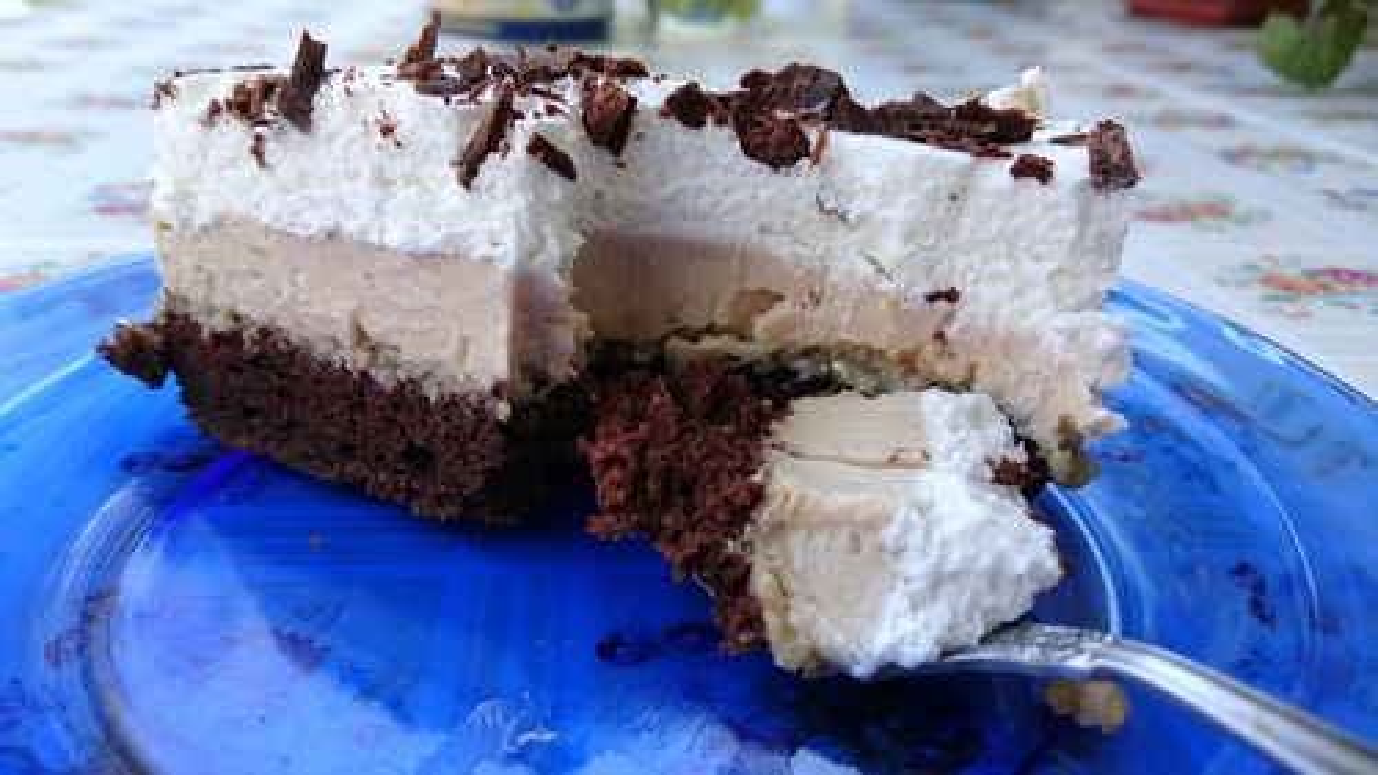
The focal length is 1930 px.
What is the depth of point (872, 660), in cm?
18.1
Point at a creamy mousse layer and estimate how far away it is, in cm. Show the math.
Location: (640, 230)
Edges: (161, 180), (1112, 279)
Span in pixels = √((1112 − 161)² + (279 − 180)²) = 956 px
True span ≈ 10.4 cm
Depth = focal length × true span / span in pixels = 1930 × 10.4 / 956 = 21.0 cm
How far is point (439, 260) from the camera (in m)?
0.21
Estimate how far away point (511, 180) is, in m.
0.20
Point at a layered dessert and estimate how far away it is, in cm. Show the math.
Location: (671, 285)
Edges: (158, 227), (1109, 384)
Span in pixels = √((1109 − 158)² + (384 − 227)²) = 964 px
True span ≈ 10.5 cm
Depth = focal length × true span / span in pixels = 1930 × 10.5 / 964 = 21.0 cm
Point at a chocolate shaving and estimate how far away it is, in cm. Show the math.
Location: (486, 133)
Edges: (461, 183), (511, 84)
Span in pixels = √((511 − 461)² + (183 − 84)²) = 111 px
True span ≈ 1.1 cm
Depth = focal length × true span / span in pixels = 1930 × 1.1 / 111 = 19.1 cm
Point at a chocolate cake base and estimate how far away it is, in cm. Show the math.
Location: (362, 423)
Edges: (103, 346), (566, 478)
Span in pixels = √((566 − 103)² + (478 − 346)²) = 481 px
True span ≈ 5.5 cm
Depth = focal length × true span / span in pixels = 1930 × 5.5 / 481 = 22.1 cm
